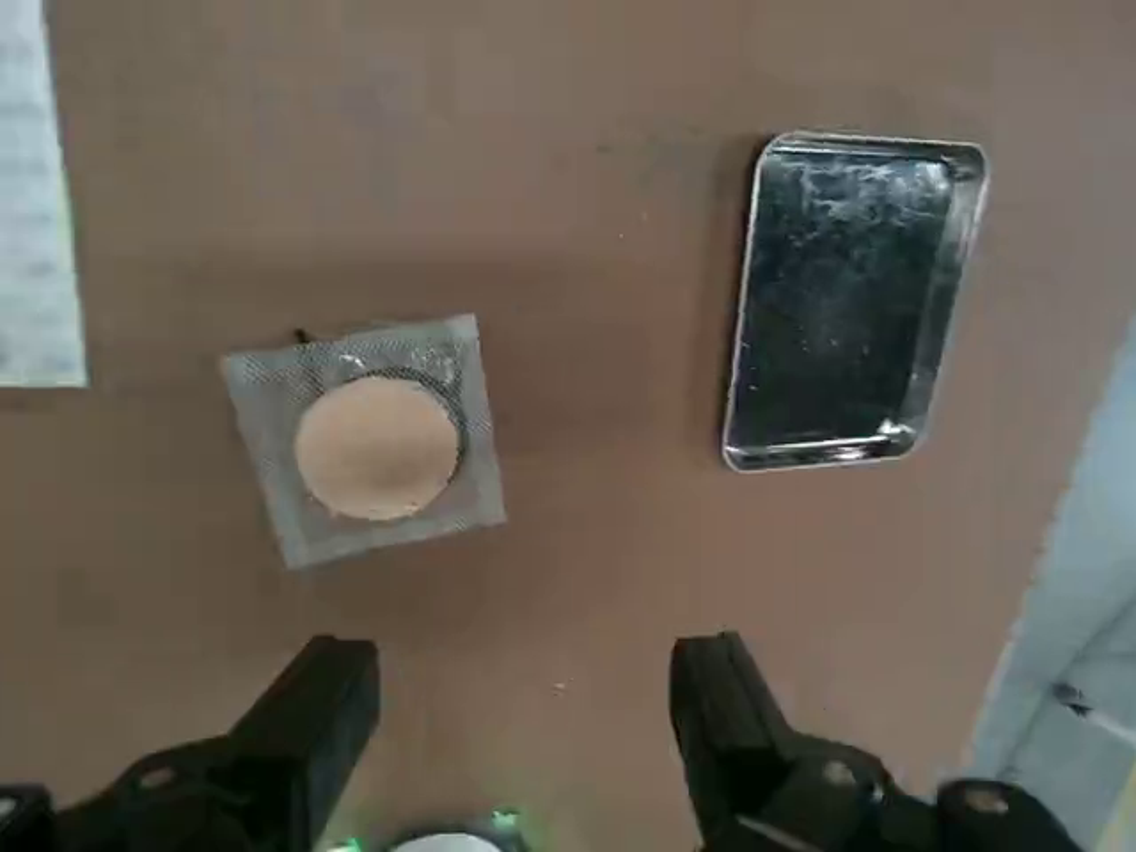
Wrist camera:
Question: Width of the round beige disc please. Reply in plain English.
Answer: About 84 mm.

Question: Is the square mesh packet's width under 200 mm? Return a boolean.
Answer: True

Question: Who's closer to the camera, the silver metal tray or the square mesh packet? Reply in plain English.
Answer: The square mesh packet is closer to the camera.

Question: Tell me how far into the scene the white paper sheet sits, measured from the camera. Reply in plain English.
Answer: About 407 mm from the camera.

